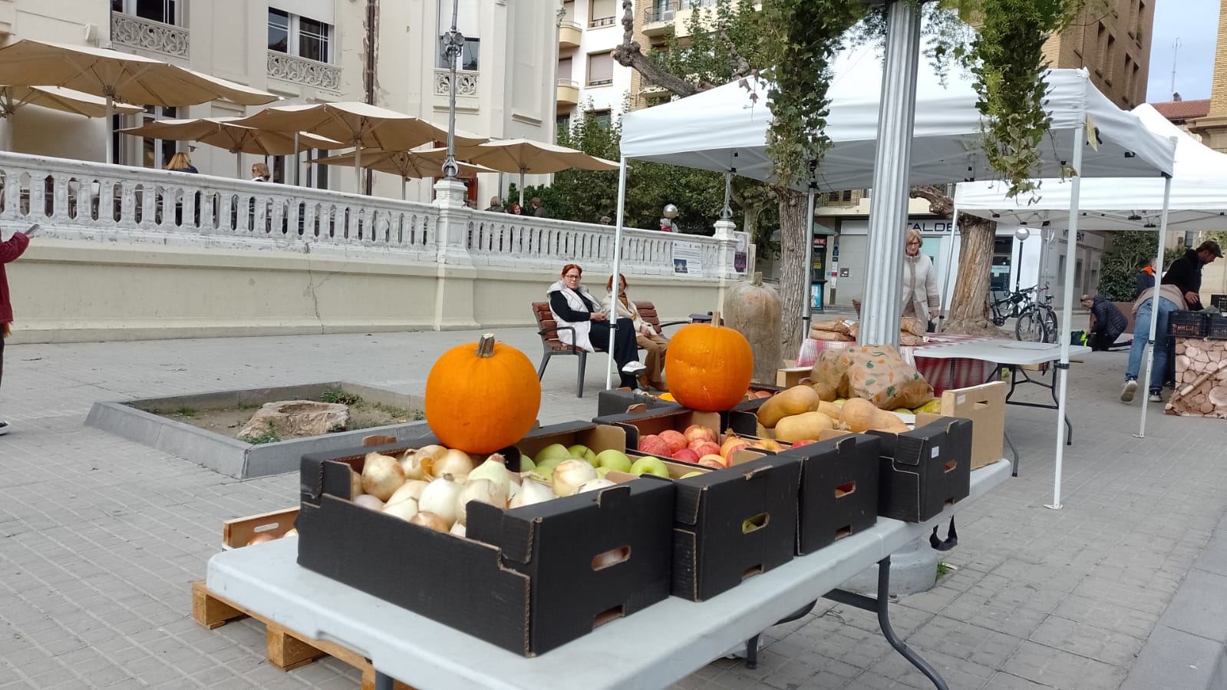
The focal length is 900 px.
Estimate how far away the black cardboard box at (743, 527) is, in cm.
176.2
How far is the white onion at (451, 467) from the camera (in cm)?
217.8
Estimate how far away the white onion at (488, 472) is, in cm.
198.6
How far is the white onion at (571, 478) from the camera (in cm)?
200.8
